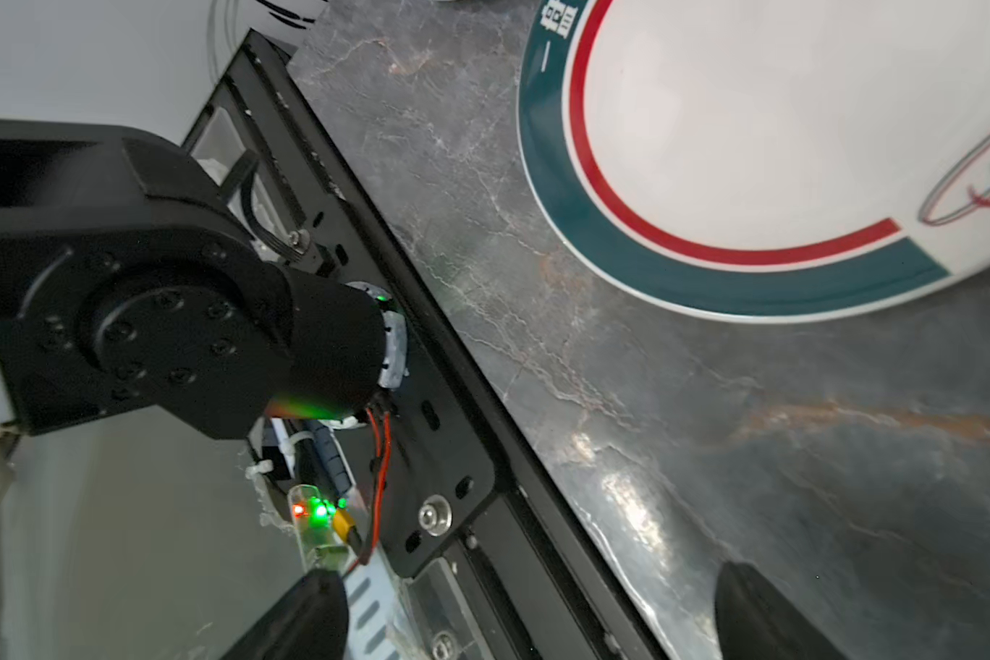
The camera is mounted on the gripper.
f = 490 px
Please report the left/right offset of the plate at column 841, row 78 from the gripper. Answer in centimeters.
Right by 10.6 centimeters
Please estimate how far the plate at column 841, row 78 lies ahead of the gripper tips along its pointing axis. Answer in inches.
4.8 inches
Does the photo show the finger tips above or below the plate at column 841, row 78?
Below
